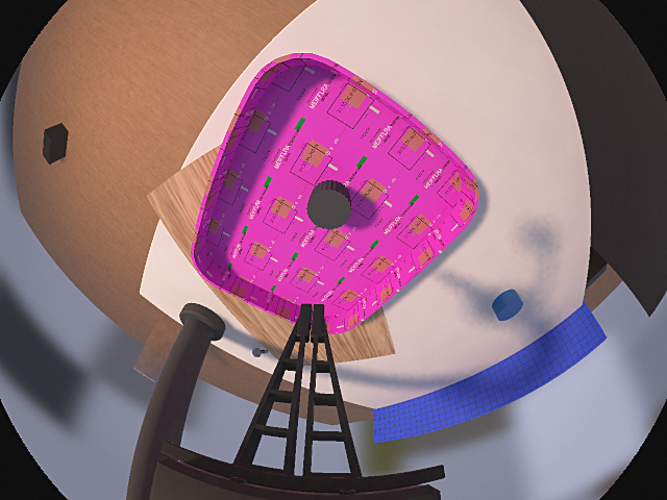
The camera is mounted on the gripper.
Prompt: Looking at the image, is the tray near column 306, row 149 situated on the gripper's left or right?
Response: left

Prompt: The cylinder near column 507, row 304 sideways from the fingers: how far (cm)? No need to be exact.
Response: right: 28

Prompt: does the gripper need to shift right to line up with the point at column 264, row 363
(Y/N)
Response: N.

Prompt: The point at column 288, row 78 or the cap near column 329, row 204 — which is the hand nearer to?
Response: cap near column 329, row 204

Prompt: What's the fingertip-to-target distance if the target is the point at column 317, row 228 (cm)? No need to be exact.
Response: 12

